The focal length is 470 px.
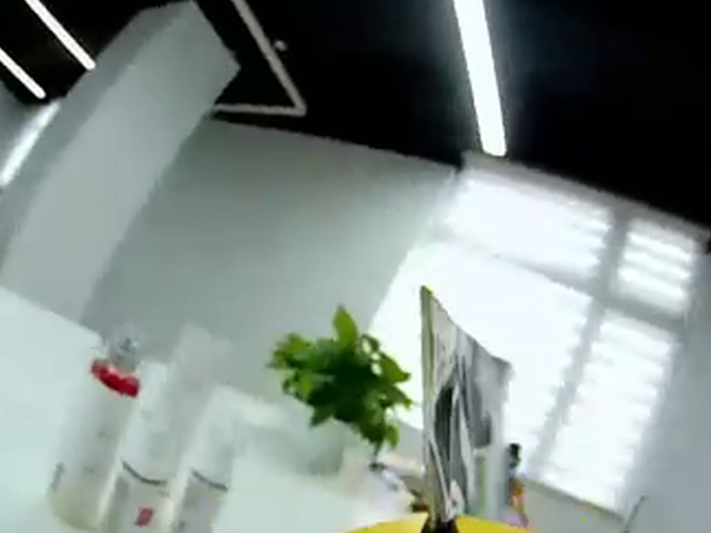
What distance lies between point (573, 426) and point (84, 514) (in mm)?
2401

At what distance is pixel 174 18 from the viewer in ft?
8.336

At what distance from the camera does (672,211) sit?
8.115 ft

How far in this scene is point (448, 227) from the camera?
2881mm

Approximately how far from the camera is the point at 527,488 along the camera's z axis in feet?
6.862

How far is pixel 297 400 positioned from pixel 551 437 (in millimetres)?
1712

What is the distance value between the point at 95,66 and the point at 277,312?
2168 mm

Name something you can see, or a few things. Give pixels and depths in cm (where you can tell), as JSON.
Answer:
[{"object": "red collar", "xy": [115, 380], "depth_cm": 29.8}, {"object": "potted plant", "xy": [345, 387], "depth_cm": 103.3}, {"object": "thin flat foil packet", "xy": [455, 409]}, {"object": "white tube", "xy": [148, 485], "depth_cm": 26.4}, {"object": "smaller white bottle", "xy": [207, 496], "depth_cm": 32.4}]

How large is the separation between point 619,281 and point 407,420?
1471 mm

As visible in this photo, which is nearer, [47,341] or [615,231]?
[47,341]

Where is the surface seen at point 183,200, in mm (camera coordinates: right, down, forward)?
(-1477, -571, 3766)

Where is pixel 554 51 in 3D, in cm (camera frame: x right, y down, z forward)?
(99.0, -115.6, 210.0)

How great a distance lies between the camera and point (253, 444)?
95.0cm

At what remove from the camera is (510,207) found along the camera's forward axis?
110.40 inches

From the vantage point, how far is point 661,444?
6.275 ft

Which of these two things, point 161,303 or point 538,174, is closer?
point 538,174

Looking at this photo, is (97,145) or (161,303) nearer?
(97,145)

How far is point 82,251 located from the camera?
8.291 ft
